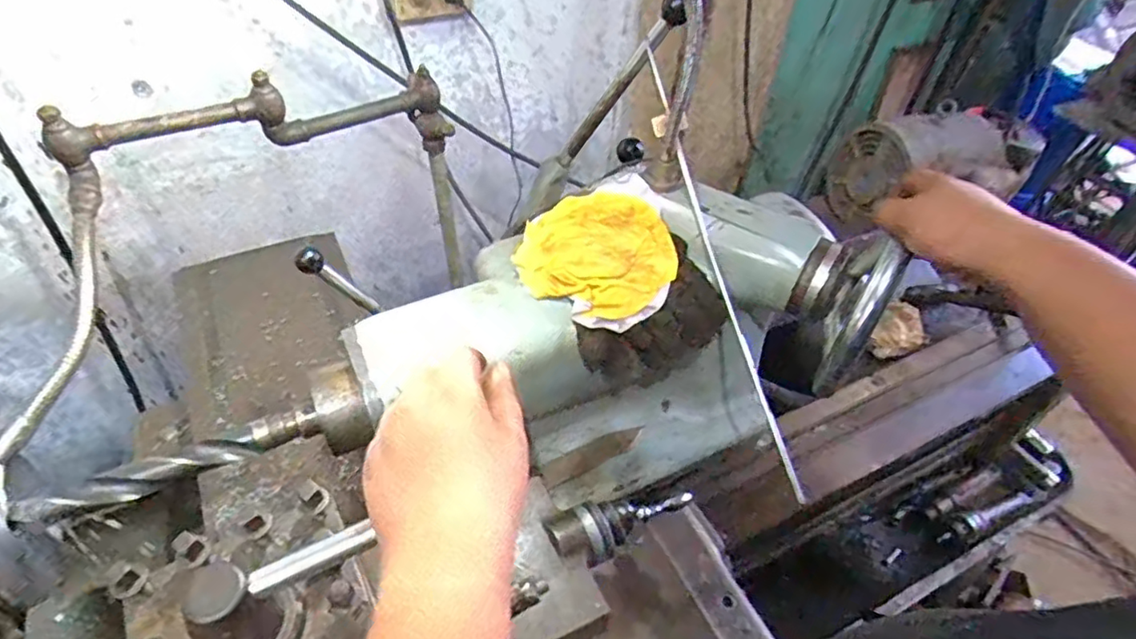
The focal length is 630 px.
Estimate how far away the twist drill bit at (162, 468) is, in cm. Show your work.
Edge pixels: (11, 521), (318, 421)
Real span ≈ 26.2 cm
Span in pixels = √((318 − 11)² + (521 − 421)²) = 323 px
Depth = focal length × real span / span in pixels = 630 × 26.2 / 323 = 51.1 cm
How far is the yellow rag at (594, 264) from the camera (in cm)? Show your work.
Edge pixels: (512, 257), (678, 257)
Real span ≈ 15.9 cm
Span in pixels = 678 − 512 = 166 px
Depth = focal length × real span / span in pixels = 630 × 15.9 / 166 = 60.3 cm
